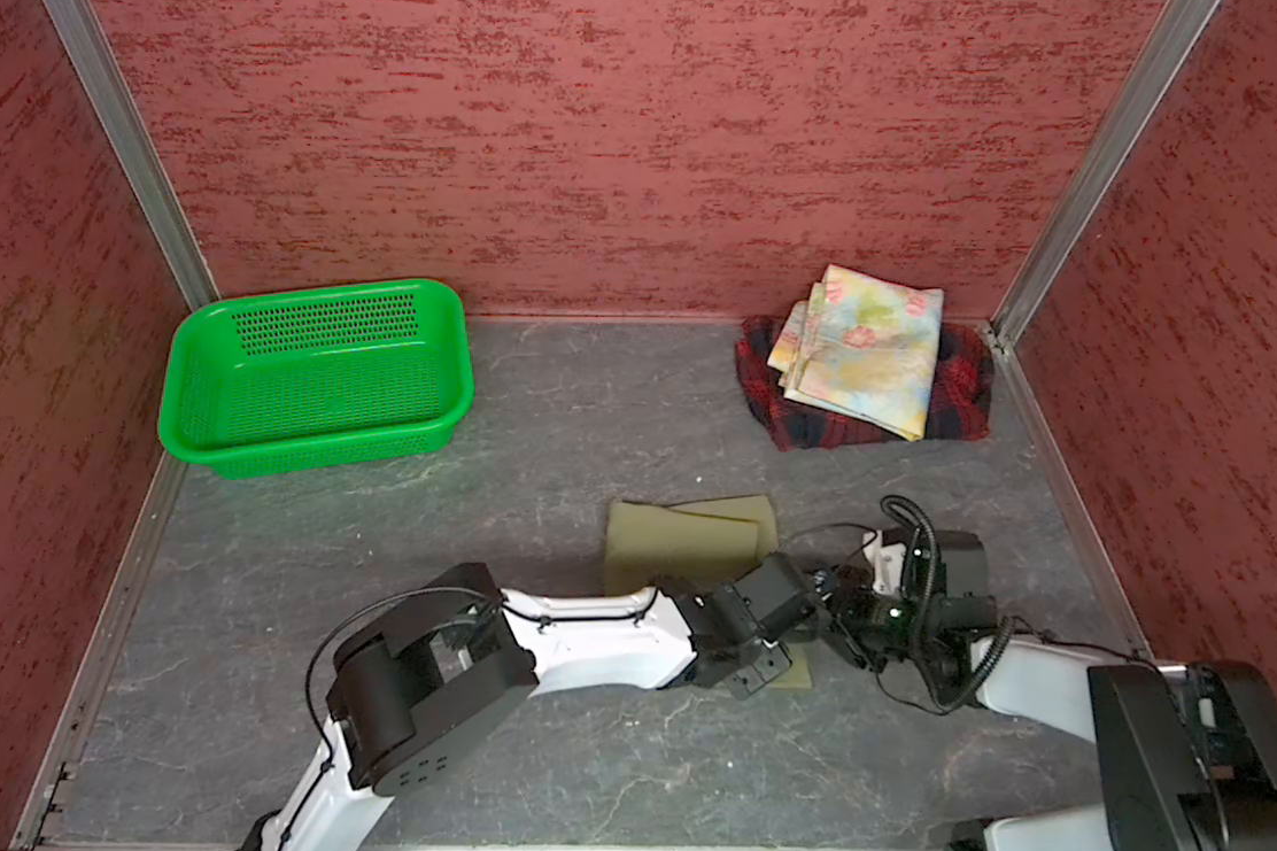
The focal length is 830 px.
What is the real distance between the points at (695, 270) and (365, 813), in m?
0.845
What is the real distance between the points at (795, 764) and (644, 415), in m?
0.473
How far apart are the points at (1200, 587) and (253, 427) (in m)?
1.134
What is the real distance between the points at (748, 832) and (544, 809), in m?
0.198
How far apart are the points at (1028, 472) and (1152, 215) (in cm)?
34.2
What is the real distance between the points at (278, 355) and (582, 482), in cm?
47.4
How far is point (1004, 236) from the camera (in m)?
1.162
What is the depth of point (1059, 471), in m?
1.142
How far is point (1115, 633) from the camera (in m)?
0.966
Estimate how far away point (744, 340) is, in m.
1.202
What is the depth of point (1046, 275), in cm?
117.9
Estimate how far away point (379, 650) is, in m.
0.525
